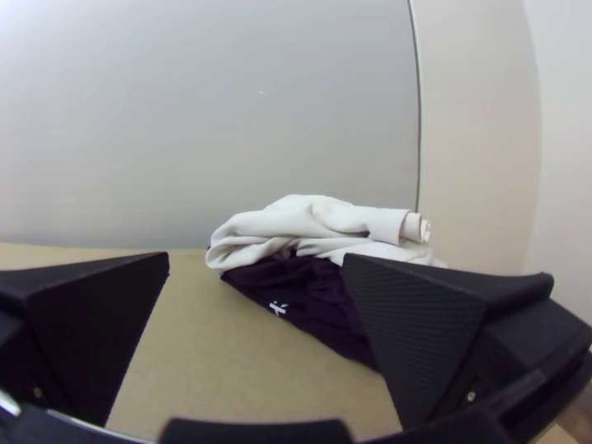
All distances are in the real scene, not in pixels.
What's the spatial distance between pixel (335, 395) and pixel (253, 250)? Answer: 0.193 m
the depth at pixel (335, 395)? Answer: 0.224 m
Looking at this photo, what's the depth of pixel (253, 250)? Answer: 0.337 m
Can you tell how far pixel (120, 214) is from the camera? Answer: 0.527 m
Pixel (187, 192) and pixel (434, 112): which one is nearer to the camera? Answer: pixel (187, 192)
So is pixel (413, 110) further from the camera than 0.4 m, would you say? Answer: yes
